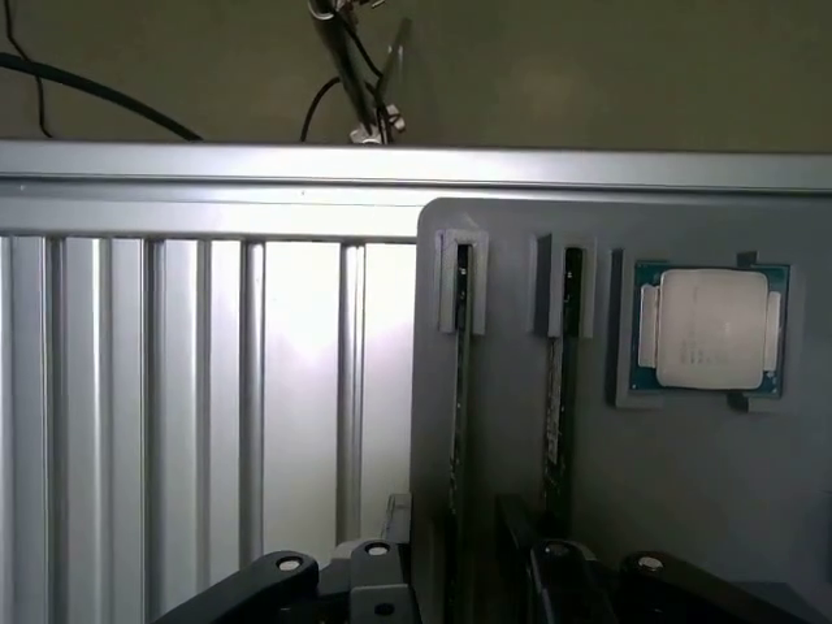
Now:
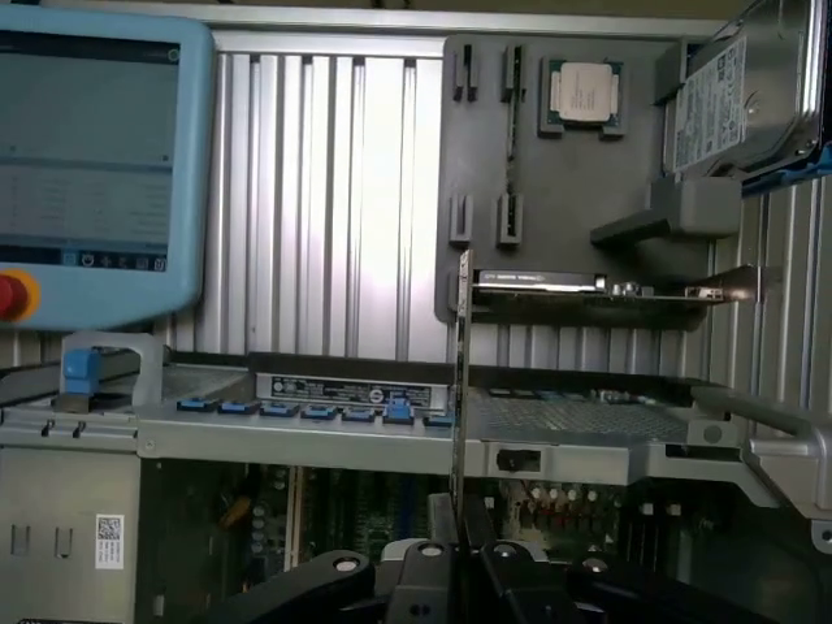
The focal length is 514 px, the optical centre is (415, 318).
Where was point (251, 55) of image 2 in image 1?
[49, 237]
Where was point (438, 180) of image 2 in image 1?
[410, 480]
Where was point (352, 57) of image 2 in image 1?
[242, 239]
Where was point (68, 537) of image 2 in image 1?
out of view
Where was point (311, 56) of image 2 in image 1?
[162, 238]
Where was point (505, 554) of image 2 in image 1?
on the gripper
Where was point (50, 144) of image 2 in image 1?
out of view
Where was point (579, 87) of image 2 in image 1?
[698, 321]
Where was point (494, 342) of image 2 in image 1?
out of view
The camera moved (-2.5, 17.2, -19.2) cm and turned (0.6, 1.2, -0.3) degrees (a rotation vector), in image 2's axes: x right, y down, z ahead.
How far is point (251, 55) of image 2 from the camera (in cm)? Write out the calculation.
Same point in image 1: (49, 237)
Lens distortion: small
Corrected for the turn = (49, 237) rotated by (-0.6, -1.2, 0.3) degrees = (34, 239)
Disparity in x = 34 - 251 = -217 px
Pixels from centre = 34 - 415 = -381 px
Depth = (focal length · move right - pixels from centre · move ahead) / disparity = (514 · (-2.5) - (-381) · (-19.2)) / (-217) = (-1285 - 7315.2) / (-217) = -8600.2 / (-217) = 39.6 cm
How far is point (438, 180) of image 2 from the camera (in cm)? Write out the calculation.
Same point in image 1: (410, 480)
Lens distortion: small
Corrected for the turn = (410, 480) rotated by (-0.6, -1.2, 0.3) degrees = (398, 486)
Disparity in y = 486 - 180 = 306 px
Pixels from centre = 486 - 318 = 168 px
Depth = (focal length · move down - pixels from centre · move ahead) / disparity = (514 · 17.2 - 168 · (-19.2)) / 306 = (8840.8 - (-3225.6)) / 306 = 12066.4 / 306 = 39.4 cm
